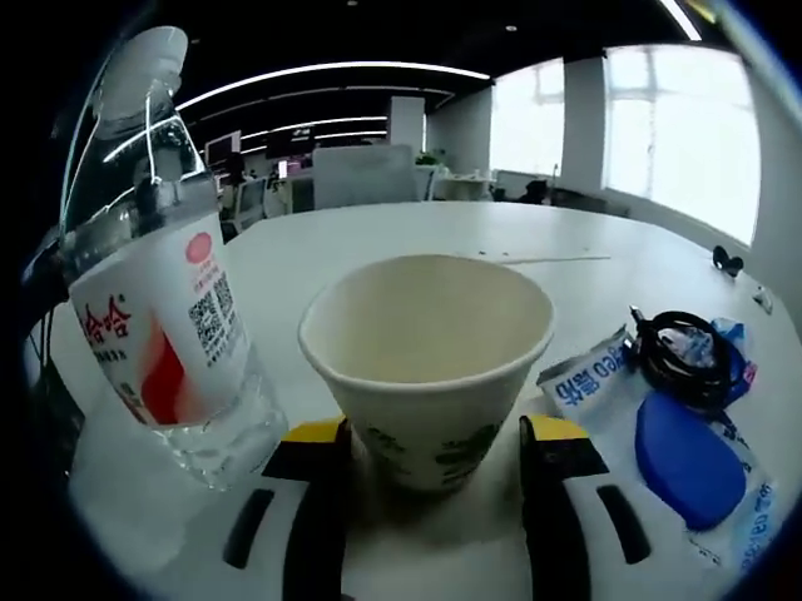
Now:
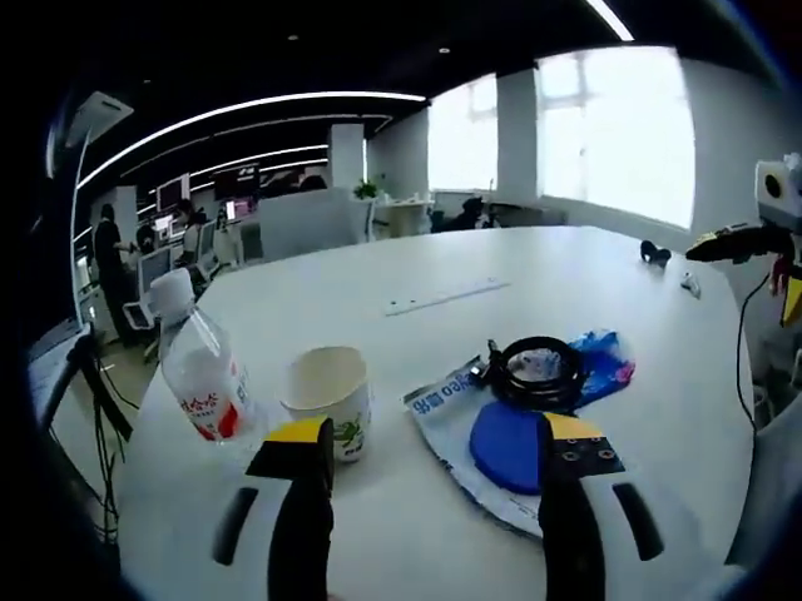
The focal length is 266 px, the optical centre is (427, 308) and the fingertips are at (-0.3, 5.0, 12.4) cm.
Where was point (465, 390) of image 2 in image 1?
[619, 370]
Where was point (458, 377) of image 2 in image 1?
[610, 351]
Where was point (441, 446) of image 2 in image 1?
[606, 454]
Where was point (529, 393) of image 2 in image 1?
[700, 383]
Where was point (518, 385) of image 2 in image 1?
[679, 370]
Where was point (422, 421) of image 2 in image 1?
[574, 415]
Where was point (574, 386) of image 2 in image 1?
[726, 379]
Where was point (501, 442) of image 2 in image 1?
[676, 452]
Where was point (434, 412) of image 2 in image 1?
[589, 402]
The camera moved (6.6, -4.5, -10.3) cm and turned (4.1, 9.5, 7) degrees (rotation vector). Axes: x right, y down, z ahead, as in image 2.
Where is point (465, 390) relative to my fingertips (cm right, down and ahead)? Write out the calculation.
Match in image 1: (619, 370)
Lens distortion: too large to triangulate
Depth by eye: about 25.3 cm
Right of the camera: about 3.8 cm
Down from the camera: about 8.1 cm
Offset = (right, down, depth) - fingertips = (3.8, 8.1, 25.3) - (-0.3, 5.0, 12.4) = (4.1, 3.1, 12.9) cm
Between the fingers? no
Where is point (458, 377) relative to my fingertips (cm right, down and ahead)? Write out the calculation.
Match in image 1: (610, 351)
Lens distortion: too large to triangulate
Depth by eye: about 26.1 cm
Right of the camera = (x - centre x) * depth / focal length = (458 - 427) * 26.1 / 266 = 3.0 cm
Down from the camera = (y - centre y) * depth / focal length = (377 - 308) * 26.1 / 266 = 6.8 cm
Offset = (right, down, depth) - fingertips = (3.0, 6.8, 26.1) - (-0.3, 5.0, 12.4) = (3.3, 1.8, 13.7) cm
Between the fingers? no
